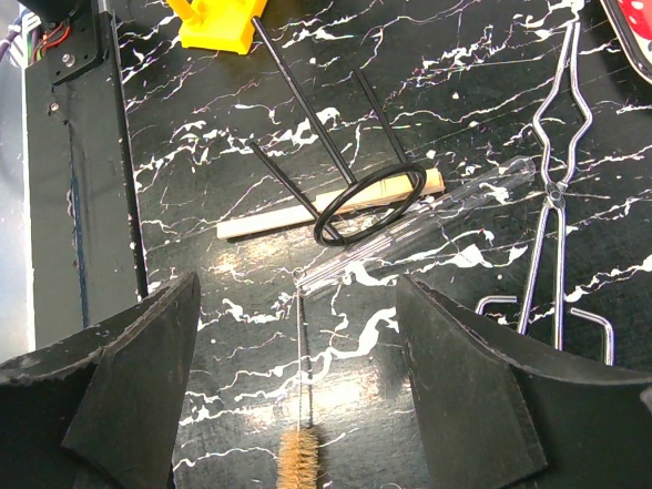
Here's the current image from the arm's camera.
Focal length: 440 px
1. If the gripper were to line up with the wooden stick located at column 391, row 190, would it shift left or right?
Right, judging by the image.
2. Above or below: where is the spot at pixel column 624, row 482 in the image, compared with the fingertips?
The spot at pixel column 624, row 482 appears below the fingertips in the image.
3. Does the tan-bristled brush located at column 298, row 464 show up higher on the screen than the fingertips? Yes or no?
No.
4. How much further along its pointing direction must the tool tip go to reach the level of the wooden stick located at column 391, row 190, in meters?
That'd be 0.134 m.
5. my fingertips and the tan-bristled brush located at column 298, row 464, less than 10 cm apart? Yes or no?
no
